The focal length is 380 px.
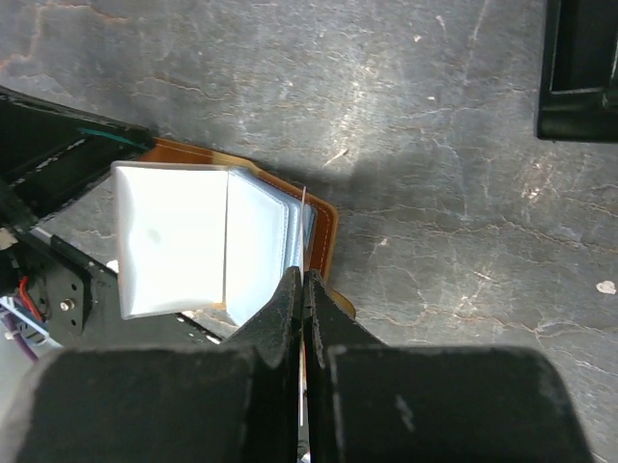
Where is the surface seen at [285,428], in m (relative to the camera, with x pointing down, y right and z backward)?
(0.032, -0.004, -0.060)

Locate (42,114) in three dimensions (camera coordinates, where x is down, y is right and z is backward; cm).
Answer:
(-5.9, -13.3, -18.7)

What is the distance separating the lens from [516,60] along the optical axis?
15.1 cm

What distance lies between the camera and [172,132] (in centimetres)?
23.4

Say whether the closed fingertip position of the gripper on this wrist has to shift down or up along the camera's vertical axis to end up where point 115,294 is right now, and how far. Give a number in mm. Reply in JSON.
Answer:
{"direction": "down", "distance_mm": 33}

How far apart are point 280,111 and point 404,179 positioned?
74 millimetres

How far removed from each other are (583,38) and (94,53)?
0.851 feet

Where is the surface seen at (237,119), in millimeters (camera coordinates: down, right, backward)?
(-64, -39, -212)

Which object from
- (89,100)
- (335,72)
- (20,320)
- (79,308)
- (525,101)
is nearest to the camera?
(525,101)

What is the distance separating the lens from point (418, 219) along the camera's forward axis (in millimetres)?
188

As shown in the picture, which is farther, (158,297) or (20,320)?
(20,320)

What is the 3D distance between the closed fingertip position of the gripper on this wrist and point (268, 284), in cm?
5.3

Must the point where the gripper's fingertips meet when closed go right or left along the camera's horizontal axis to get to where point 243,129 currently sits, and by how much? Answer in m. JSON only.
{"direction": "left", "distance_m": 0.034}

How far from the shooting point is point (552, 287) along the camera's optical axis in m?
0.17

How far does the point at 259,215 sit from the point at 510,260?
122 mm

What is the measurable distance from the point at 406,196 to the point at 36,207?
0.19 m

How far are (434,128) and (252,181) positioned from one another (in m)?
0.09

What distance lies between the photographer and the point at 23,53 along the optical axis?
266 millimetres

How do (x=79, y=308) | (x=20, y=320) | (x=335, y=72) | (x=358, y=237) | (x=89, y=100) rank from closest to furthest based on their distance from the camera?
(x=335, y=72) < (x=358, y=237) < (x=89, y=100) < (x=79, y=308) < (x=20, y=320)

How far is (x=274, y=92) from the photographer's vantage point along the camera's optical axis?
0.20 metres

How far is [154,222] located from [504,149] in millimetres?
180

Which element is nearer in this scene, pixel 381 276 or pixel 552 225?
pixel 552 225

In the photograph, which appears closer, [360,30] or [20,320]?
[360,30]

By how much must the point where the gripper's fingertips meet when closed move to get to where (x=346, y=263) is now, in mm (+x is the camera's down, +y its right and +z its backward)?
(0, 24, -63)

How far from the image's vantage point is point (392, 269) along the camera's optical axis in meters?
0.20

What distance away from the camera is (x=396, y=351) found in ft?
0.11

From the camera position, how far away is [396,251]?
19.8cm
